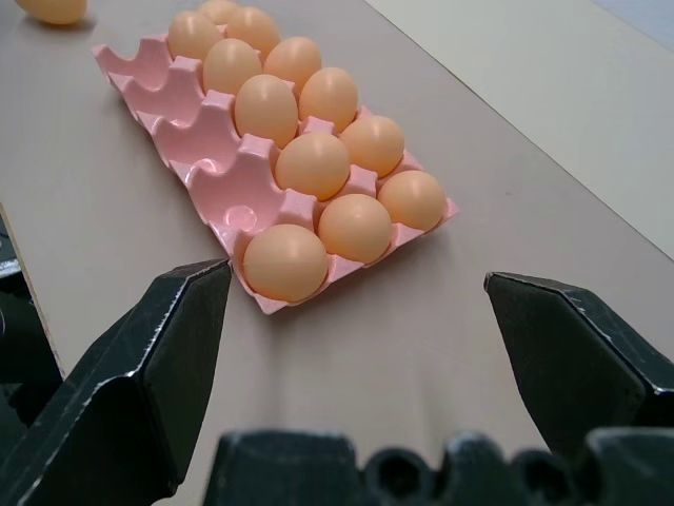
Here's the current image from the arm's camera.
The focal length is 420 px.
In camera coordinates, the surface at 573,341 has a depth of 7.1 cm.
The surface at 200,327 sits 7.8 cm from the camera.
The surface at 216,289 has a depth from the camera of 9.1 cm.
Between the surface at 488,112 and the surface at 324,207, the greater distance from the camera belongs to the surface at 488,112.
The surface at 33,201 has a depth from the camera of 23.4 cm.
